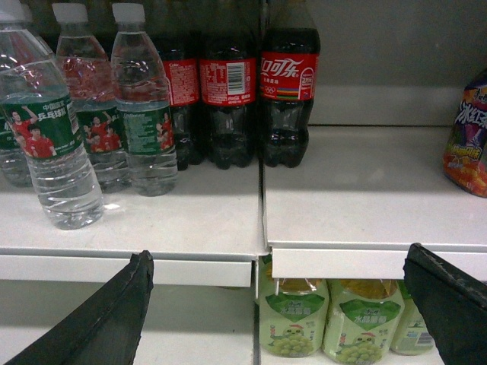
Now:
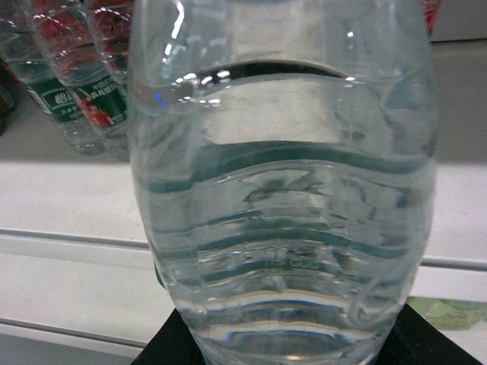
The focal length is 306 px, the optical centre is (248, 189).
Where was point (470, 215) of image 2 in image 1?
[350, 220]
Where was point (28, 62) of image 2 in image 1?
out of view
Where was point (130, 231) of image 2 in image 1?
[49, 241]
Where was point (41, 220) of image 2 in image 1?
out of view
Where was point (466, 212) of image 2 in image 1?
[347, 218]
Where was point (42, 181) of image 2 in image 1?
out of view
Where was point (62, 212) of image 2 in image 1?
out of view
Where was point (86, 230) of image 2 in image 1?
out of view
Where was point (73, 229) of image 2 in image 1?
out of view
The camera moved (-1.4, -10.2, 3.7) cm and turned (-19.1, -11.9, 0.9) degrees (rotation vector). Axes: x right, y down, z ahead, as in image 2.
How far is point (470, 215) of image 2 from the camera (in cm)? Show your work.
Same point in image 1: (350, 220)
Lens distortion: small
With the camera's turn undone = (350, 220) rotated by (19.1, 11.9, -0.9) degrees = (431, 112)
Disparity in y = 112 - 215 = -103 px
Pixels from centre = 112 - 189 = -77 px
Depth = (focal length * move down - pixels from centre * move ahead) / disparity = (306 * (-10.2) - (-77) * 3.7) / (-103) = (-3121.2 - (-284.9)) / (-103) = -2836.3 / (-103) = 27.5 cm
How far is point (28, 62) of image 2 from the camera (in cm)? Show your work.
Same point in image 1: out of view, so can't triangulate
Depth ≈ 32.0 cm
